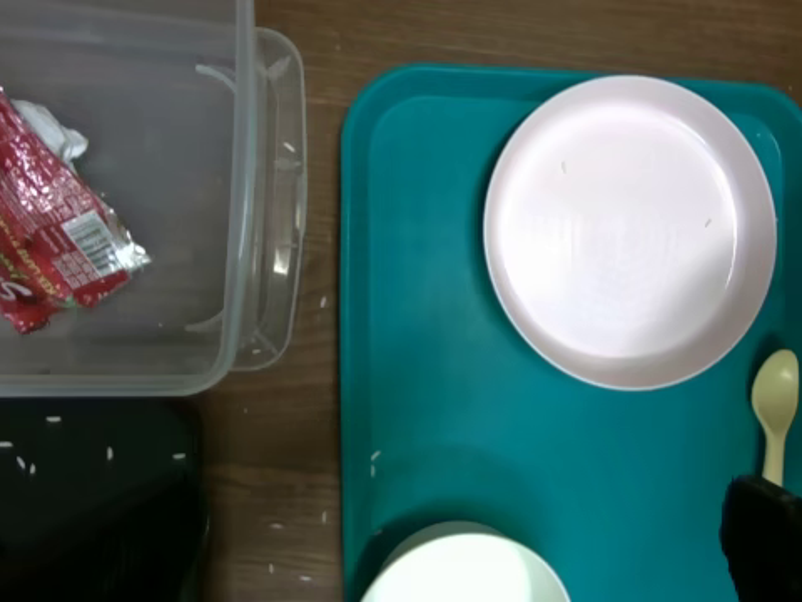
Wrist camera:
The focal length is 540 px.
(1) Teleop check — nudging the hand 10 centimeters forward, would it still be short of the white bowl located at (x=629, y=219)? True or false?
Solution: True
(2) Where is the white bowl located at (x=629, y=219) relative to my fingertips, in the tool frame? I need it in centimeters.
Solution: Right by 10.2 centimeters; down by 3.1 centimeters; forward by 25.7 centimeters
